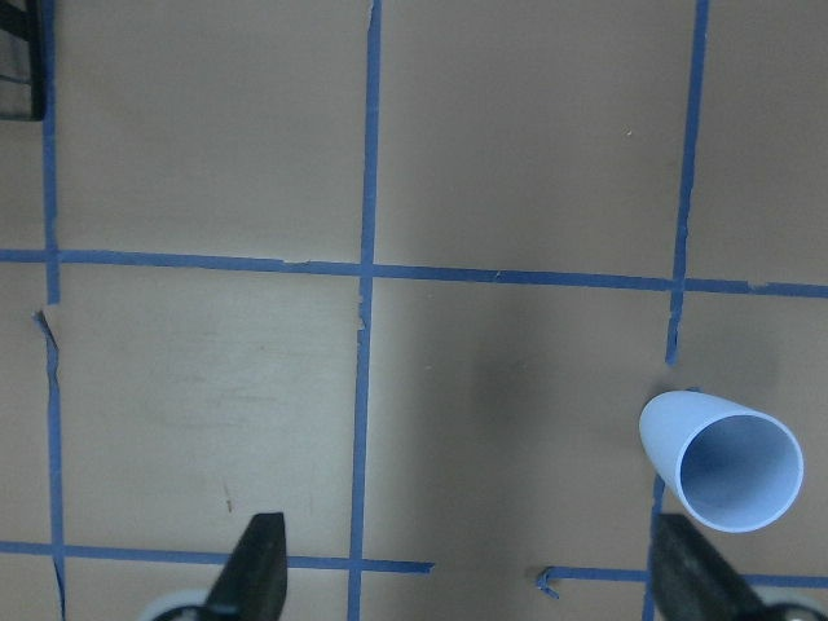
> Would moving the gripper 20 cm in its pointing direction leave it still before the cup at (731, 462)?
yep
> If I wanted my jaws lined up with the cup at (731, 462), how far would I slide sideways? Give it in centimeters.
Roughly 21.4 cm to the right.
